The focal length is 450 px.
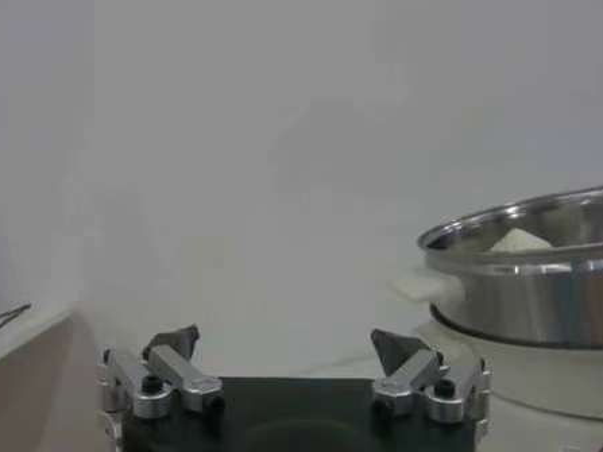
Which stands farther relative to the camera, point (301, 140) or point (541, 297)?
point (301, 140)

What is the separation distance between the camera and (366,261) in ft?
2.423

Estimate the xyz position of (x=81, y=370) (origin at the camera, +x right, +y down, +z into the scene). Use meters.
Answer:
(-0.381, 0.249, 0.737)

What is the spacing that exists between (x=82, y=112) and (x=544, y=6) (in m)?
0.749

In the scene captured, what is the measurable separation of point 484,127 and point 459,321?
0.440 meters

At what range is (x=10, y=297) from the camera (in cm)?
72.0

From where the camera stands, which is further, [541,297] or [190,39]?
[190,39]

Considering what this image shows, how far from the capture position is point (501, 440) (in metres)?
0.384

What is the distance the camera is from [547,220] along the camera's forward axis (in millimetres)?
539

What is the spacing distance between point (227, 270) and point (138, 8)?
44.4cm

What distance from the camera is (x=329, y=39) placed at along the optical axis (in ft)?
2.307

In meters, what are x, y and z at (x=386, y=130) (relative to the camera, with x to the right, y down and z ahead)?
(0.134, -0.152, 0.720)

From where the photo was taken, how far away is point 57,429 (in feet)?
2.444

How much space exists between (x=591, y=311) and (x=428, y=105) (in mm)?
480

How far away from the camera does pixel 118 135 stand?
2.314 feet

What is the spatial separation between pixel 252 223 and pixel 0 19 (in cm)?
52.9

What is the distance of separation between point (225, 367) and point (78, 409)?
27.2 cm

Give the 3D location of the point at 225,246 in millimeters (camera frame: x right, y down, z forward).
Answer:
(-126, 33, 727)

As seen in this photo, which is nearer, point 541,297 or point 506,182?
point 541,297

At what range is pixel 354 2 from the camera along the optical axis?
2.293 ft

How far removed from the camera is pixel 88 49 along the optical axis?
0.692 meters
